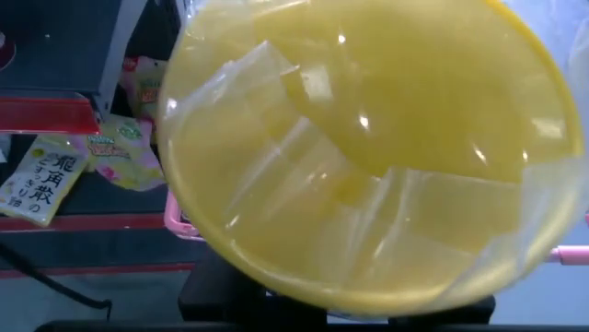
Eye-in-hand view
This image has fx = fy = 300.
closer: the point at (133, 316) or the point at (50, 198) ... The point at (50, 198)
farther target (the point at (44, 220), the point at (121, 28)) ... The point at (44, 220)
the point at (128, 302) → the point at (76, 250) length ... 9.4 in
